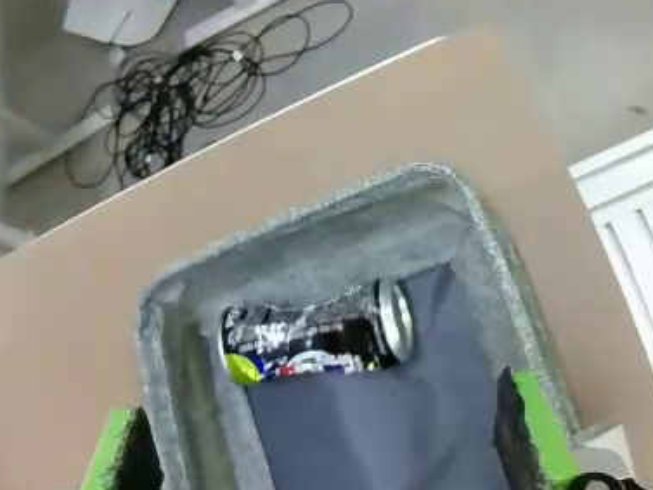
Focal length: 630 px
Which one's further back, the basket near (170, 336) or the surface at (47, 158)?

the surface at (47, 158)

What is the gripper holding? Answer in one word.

Nothing

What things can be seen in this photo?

Dented can, grey bin, dark cloth, table, black cables, green-and-black gripper fingers

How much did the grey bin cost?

Can't tell from the photo

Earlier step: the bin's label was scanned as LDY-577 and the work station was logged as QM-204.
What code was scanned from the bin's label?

The bin's label was scanned as LDY-577.

The surface at (321, 314) is how far from the camera, in m?

0.402 m

